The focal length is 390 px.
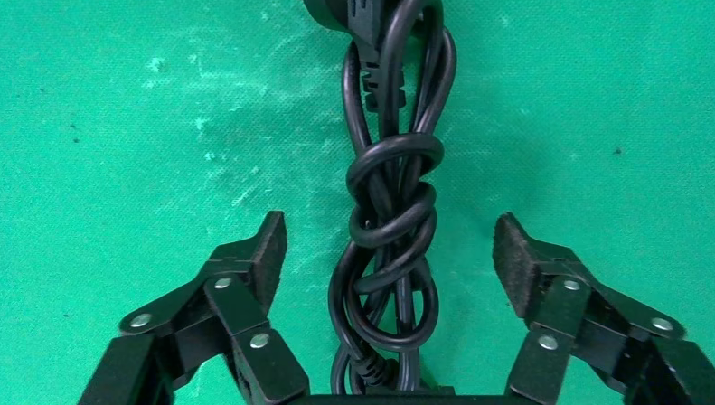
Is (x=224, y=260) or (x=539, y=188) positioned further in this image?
(x=539, y=188)

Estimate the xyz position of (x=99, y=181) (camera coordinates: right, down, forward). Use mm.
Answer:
(-115, -9, 178)

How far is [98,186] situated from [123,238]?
2.6 cm

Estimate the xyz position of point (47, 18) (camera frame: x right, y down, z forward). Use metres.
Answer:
(-0.122, -0.072, 0.158)

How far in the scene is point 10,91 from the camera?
0.549ft

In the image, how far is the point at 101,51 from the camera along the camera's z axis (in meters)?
0.161

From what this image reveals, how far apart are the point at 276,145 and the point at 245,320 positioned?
0.294ft

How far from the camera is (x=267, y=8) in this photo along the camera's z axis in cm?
15.2

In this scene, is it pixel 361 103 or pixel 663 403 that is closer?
pixel 663 403

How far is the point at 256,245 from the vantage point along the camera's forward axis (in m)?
0.136

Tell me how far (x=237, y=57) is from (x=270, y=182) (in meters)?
0.052

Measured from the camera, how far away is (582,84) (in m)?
0.154

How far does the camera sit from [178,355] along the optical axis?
103mm

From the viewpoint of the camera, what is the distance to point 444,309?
0.190m

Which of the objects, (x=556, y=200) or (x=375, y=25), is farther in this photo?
(x=556, y=200)

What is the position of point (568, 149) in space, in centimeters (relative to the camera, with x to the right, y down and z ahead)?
(8.8, -2.2, 16.2)

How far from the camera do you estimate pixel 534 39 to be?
0.150m

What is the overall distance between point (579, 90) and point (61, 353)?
0.283 m

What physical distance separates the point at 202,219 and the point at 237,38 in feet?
0.262

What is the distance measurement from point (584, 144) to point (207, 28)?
159mm

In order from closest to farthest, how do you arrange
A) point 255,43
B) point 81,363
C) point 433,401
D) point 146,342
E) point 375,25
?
1. point 433,401
2. point 146,342
3. point 375,25
4. point 255,43
5. point 81,363

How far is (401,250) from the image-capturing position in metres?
0.143

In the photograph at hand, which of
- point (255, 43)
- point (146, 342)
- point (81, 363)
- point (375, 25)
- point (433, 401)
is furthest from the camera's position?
point (81, 363)
